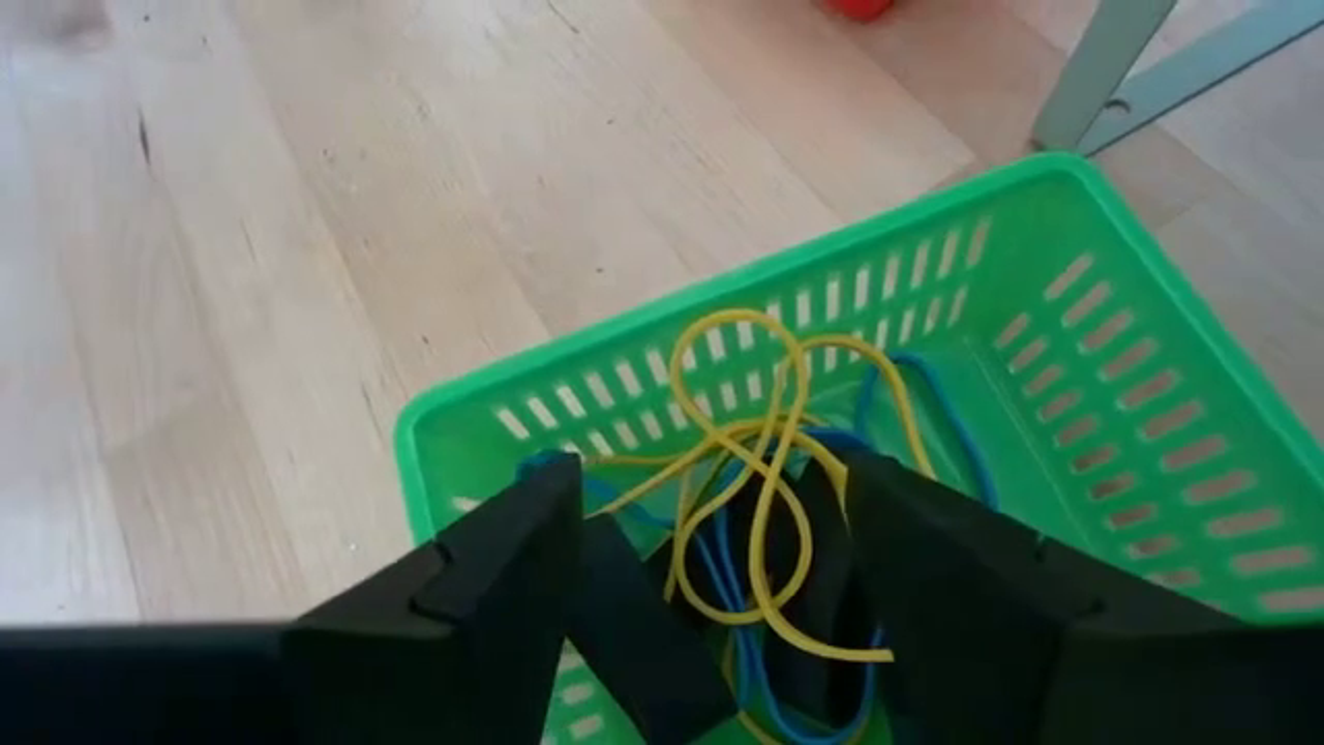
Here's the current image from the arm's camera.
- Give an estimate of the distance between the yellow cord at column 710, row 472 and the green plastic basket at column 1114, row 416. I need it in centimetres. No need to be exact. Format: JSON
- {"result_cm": 9}
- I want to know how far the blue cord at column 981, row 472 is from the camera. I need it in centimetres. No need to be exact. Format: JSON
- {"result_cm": 17}
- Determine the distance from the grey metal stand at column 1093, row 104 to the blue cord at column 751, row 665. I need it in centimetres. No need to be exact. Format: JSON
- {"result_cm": 17}
